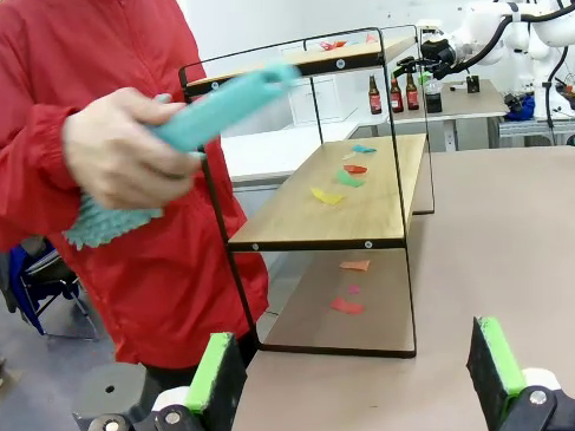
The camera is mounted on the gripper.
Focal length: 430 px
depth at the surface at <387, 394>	42.6 cm
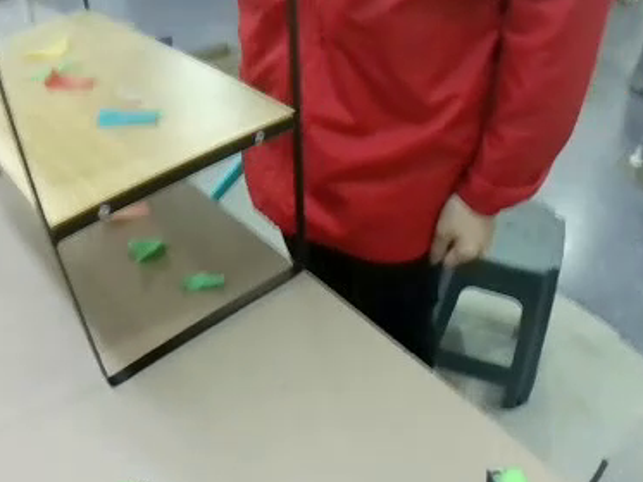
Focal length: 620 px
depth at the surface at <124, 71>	53.5 cm
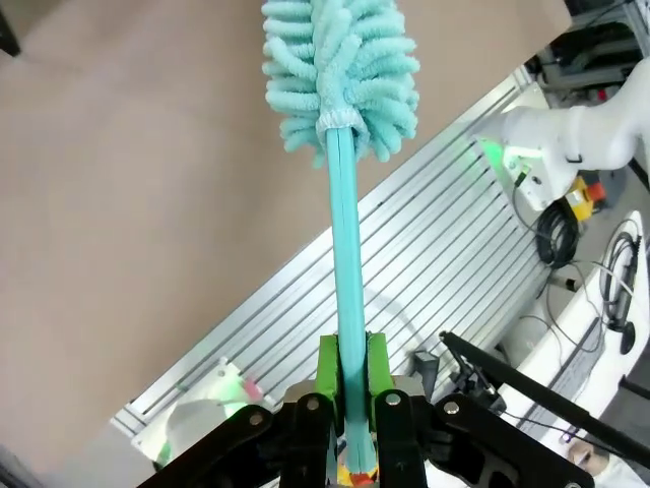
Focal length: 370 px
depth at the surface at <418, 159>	59.9 cm
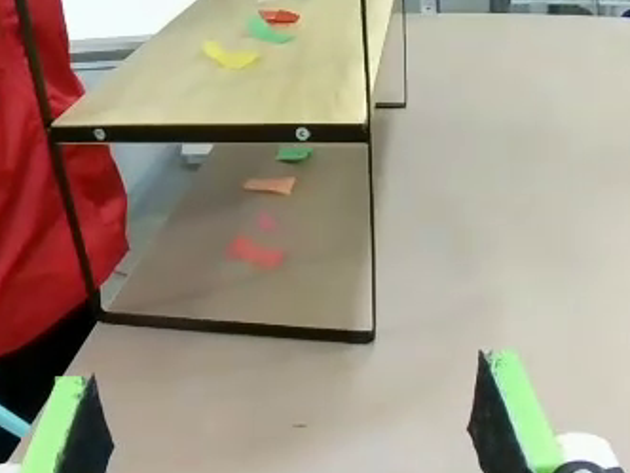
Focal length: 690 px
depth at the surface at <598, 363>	42.5 cm
